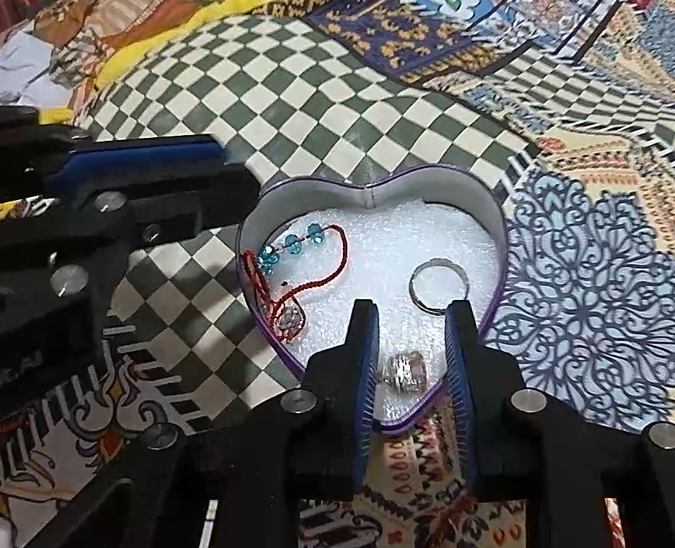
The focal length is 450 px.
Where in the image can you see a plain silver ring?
(438, 284)

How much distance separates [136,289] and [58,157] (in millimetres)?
91

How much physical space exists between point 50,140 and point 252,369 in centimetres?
11.3

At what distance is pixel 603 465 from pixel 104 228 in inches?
4.06

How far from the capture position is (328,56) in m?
0.230

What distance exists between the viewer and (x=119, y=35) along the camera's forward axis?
575 mm

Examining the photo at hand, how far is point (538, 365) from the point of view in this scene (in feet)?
0.539

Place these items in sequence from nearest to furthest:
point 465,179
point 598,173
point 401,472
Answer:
point 401,472, point 465,179, point 598,173

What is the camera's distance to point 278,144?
213mm

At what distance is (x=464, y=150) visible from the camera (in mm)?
197

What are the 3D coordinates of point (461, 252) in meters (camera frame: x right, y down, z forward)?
(0.046, -0.008, 0.163)

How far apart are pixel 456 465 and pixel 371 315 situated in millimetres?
69

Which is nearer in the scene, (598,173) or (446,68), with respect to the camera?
(598,173)

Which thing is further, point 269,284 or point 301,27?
point 301,27

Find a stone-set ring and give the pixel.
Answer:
(406,370)

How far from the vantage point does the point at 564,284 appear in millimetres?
173

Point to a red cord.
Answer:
(436, 541)

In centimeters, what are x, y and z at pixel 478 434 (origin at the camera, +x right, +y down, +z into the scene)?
(2.4, 2.9, 7.3)

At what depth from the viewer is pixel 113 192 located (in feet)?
0.316

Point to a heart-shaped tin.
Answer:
[463,190]

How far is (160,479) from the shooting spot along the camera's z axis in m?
0.065
